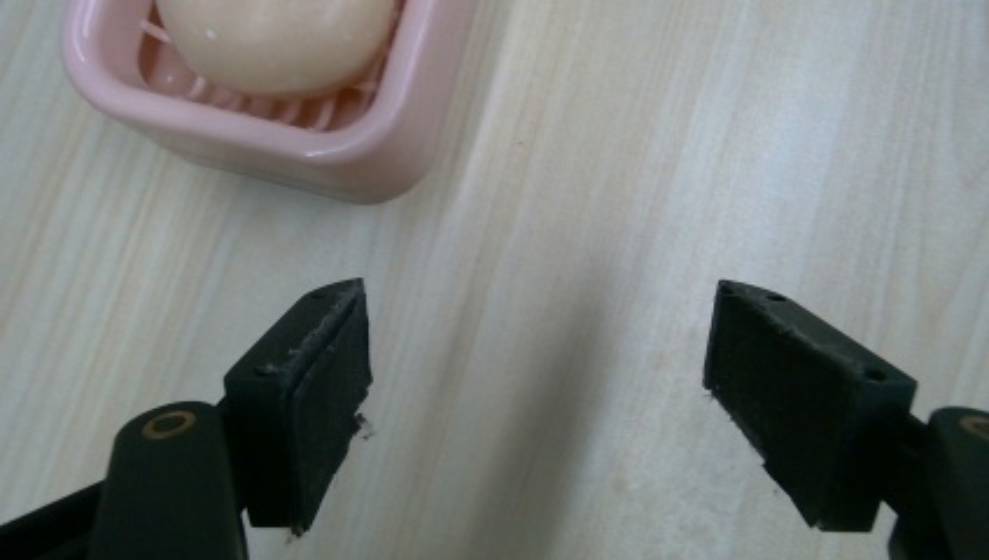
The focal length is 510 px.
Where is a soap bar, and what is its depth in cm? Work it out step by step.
Position in the image: (269, 47)
Opposite edges: (176, 49), (383, 49)
Span in the image = 383 − 176 = 207 px
True span ≈ 4.6 cm
Depth = focal length × true span / span in the image = 510 × 4.6 / 207 = 11.3 cm
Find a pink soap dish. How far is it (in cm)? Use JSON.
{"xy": [341, 145], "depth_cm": 11.3}
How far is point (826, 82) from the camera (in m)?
0.144
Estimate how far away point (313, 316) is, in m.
0.080
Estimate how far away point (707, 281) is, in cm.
14.1
